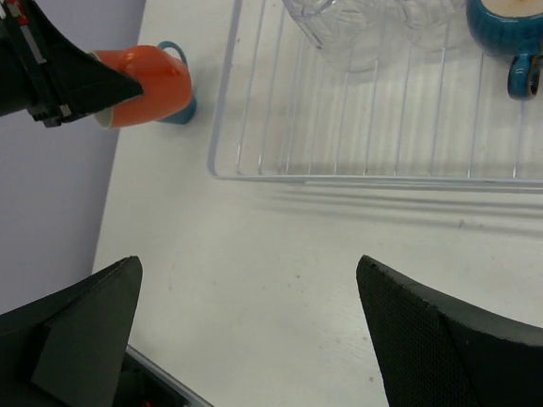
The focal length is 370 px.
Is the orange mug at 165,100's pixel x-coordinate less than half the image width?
yes

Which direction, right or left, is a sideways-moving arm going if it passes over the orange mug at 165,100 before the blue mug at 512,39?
right

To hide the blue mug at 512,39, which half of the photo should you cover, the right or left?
right

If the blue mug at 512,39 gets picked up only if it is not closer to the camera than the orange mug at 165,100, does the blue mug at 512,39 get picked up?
no

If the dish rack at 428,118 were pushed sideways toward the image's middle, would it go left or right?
left

